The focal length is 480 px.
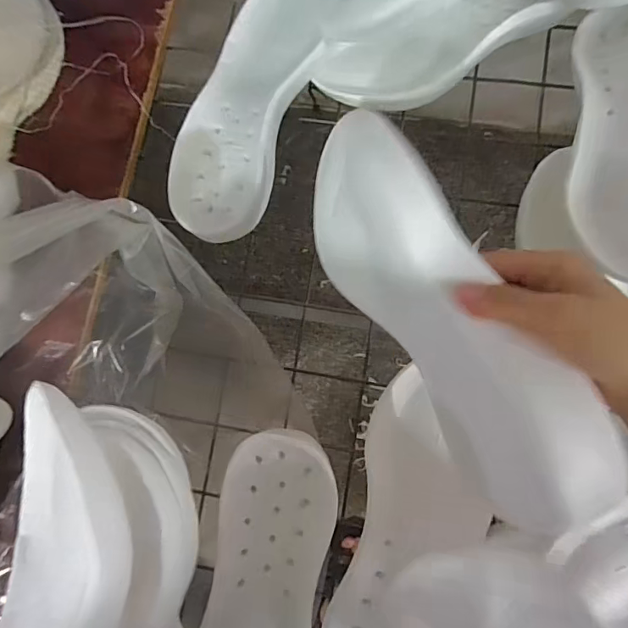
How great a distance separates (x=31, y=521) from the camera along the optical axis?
0.292 metres

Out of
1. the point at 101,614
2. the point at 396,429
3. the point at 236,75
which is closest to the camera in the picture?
the point at 101,614

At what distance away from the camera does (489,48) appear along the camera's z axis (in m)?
0.475

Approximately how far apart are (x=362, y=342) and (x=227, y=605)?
10.41 inches

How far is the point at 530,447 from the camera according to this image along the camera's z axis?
0.262 metres

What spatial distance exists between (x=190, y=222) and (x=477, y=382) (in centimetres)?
30.1

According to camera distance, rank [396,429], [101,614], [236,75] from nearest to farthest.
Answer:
[101,614] → [396,429] → [236,75]

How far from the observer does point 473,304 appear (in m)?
0.282

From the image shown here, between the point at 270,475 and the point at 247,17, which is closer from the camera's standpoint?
the point at 270,475

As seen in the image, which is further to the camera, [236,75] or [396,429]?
[236,75]

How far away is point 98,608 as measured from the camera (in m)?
0.229

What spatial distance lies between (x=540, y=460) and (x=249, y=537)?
26.7 cm

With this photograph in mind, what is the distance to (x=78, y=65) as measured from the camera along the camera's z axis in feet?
1.576

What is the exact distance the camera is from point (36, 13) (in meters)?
0.478

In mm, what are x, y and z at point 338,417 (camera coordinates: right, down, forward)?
(23, 99, 468)

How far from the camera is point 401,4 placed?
1.353 ft

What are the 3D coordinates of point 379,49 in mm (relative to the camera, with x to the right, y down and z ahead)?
(66, -271, 500)

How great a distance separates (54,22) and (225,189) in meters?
0.263

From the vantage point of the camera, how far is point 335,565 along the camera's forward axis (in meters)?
0.425

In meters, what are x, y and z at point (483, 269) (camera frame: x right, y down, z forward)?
(0.101, -0.026, 0.297)

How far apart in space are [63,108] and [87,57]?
5.7 cm

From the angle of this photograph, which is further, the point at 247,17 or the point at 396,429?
the point at 247,17

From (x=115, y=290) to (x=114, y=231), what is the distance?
0.090 metres
